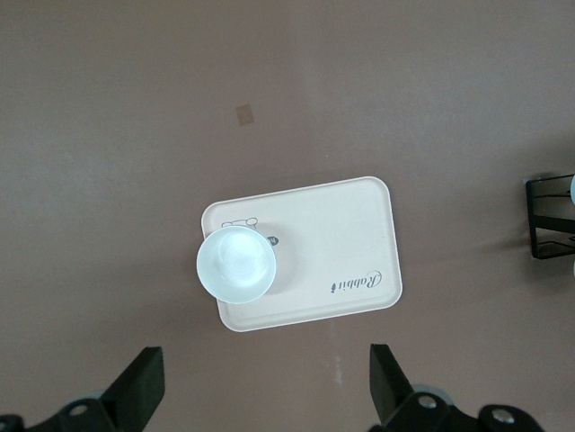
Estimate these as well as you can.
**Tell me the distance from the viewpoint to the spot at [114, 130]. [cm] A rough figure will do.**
Its depth is about 55 centimetres.

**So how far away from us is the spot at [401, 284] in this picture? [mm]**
I'd estimate 578 millimetres.

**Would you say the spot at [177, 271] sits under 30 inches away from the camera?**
Yes.

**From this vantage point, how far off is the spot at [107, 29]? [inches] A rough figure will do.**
Looks like 21 inches.

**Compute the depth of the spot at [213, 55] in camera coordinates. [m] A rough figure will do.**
Somewhere near 0.54 metres.

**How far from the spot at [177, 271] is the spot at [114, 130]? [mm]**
Close to 249 millimetres.

